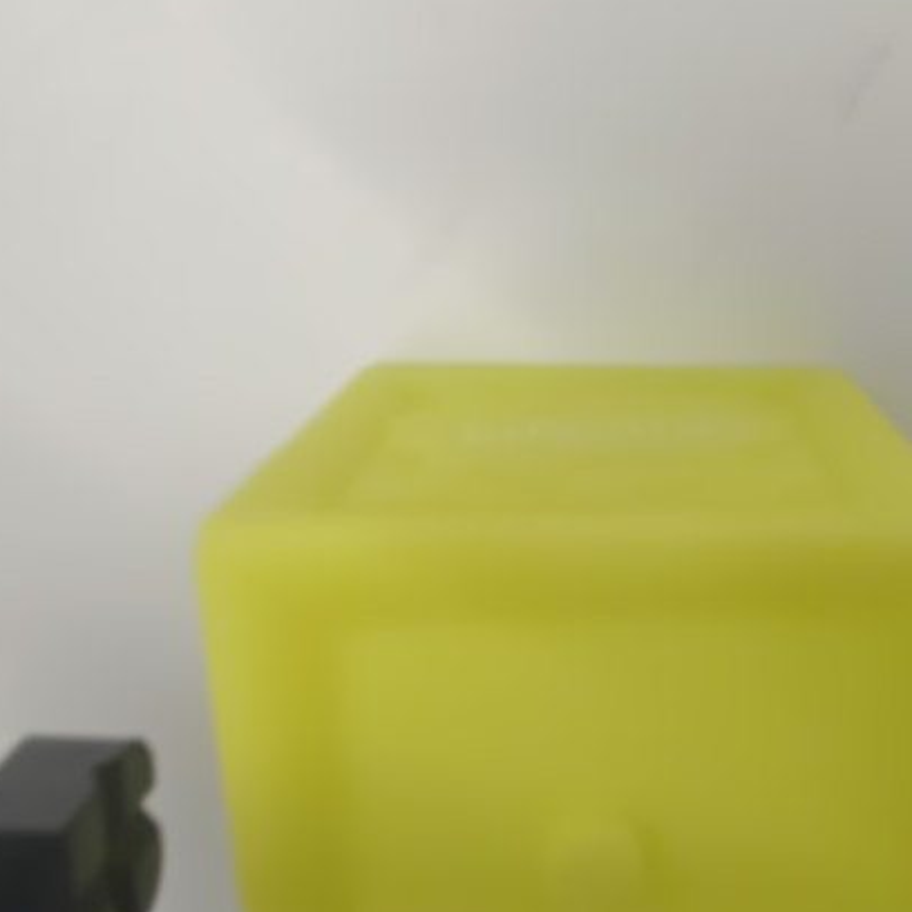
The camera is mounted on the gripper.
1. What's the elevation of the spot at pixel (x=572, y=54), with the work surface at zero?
Approx. 0.0 inches
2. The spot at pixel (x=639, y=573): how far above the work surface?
Approx. 2.1 inches
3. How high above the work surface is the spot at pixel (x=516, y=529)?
Approx. 2.1 inches
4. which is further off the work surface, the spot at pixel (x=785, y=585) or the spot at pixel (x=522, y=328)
The spot at pixel (x=785, y=585)
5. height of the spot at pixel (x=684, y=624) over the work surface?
Approx. 2.1 inches
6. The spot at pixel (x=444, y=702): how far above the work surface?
Approx. 2.1 inches
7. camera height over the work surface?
Approx. 5.0 inches
